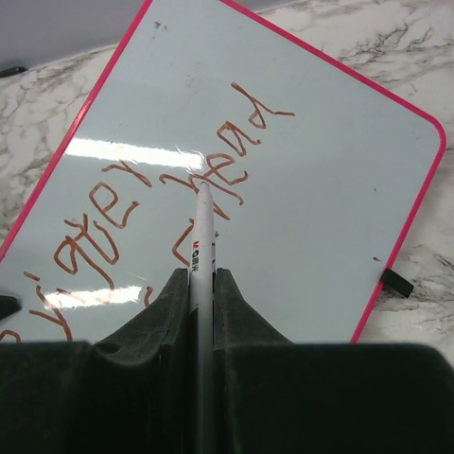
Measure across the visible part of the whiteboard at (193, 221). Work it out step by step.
Real size ~ 29.7 cm
Endpoints: (60, 145), (365, 319)
Size in pixels = sqrt((365 - 60)**2 + (319 - 145)**2) = 351 px
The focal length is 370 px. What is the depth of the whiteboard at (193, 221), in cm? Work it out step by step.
Depth = focal length * real size / size in pixels = 370 * 29.7 / 351 = 31.3 cm
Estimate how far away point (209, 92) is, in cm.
32.0
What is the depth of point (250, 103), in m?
0.323
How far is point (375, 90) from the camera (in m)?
0.335
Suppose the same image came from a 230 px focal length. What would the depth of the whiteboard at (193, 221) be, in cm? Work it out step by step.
Depth = focal length * real size / size in pixels = 230 * 29.7 / 351 = 19.5 cm
